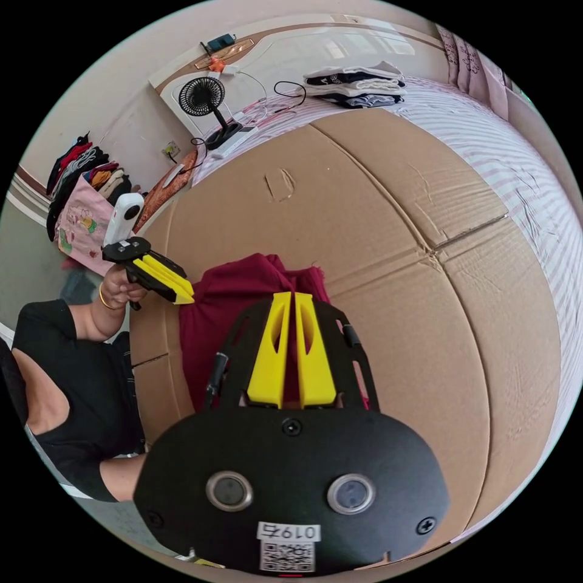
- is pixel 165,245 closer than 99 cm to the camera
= yes
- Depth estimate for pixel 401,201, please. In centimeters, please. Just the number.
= 22.0
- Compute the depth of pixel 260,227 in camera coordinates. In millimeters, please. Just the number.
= 295
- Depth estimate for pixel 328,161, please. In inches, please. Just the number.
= 11.5
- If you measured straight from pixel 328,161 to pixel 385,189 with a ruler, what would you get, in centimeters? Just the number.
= 14.2
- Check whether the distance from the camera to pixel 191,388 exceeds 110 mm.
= yes
